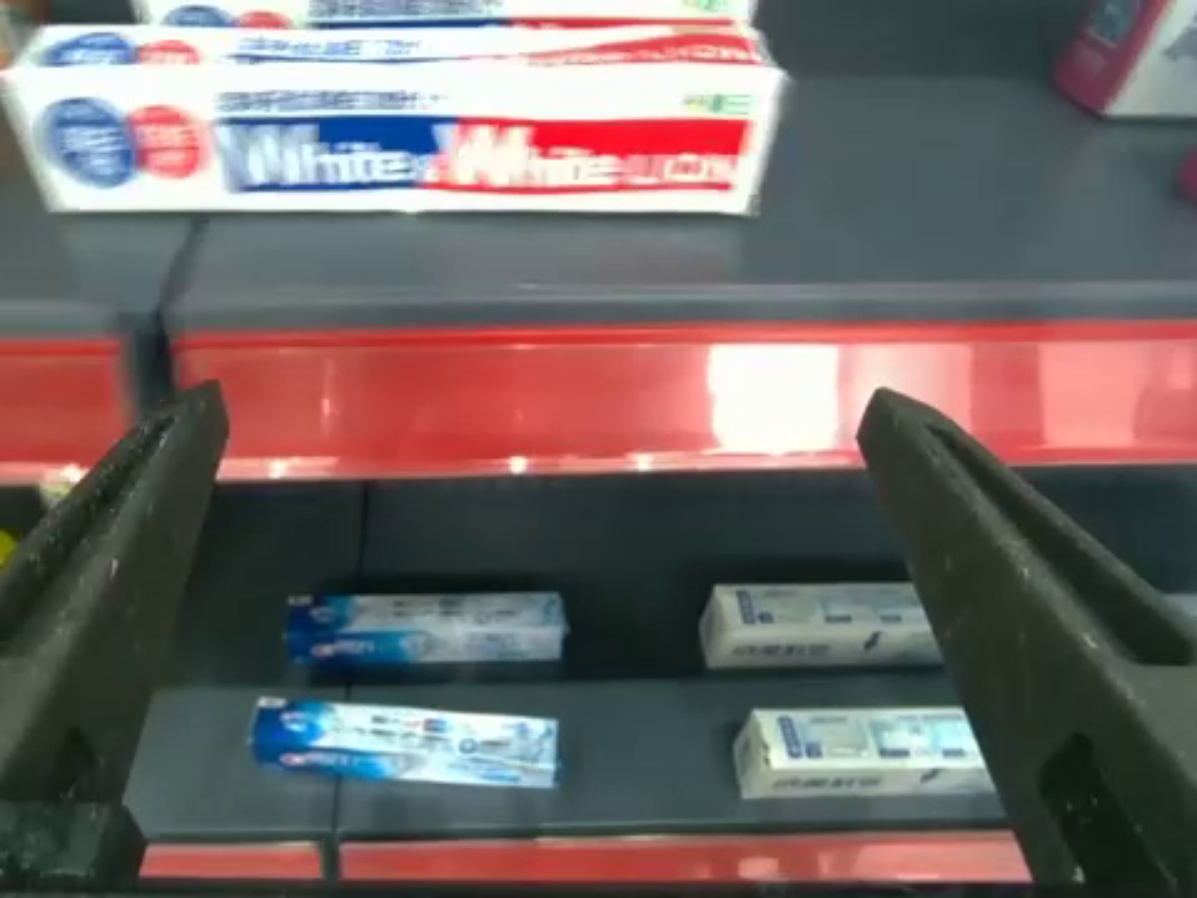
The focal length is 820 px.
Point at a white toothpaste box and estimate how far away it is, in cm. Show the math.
Location: (859, 752)
Edge pixels: (862, 709), (862, 796)
Size in the image = 796 − 709 = 87 px
Real size ≈ 5.9 cm
Depth = focal length × real size / size in the image = 820 × 5.9 / 87 = 55.6 cm
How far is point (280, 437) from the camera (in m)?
0.226
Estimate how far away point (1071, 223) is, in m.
0.256
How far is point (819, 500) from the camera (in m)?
0.746
